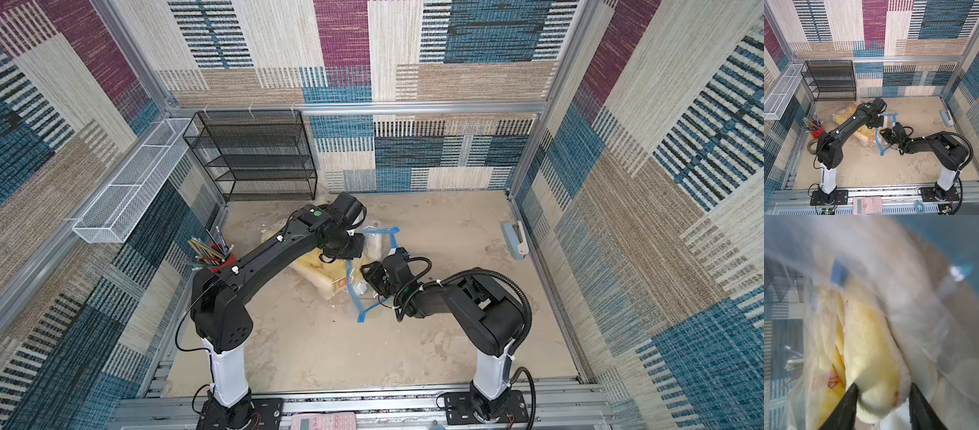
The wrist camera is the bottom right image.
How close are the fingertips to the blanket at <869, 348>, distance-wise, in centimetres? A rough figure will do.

Roughly 3 cm.

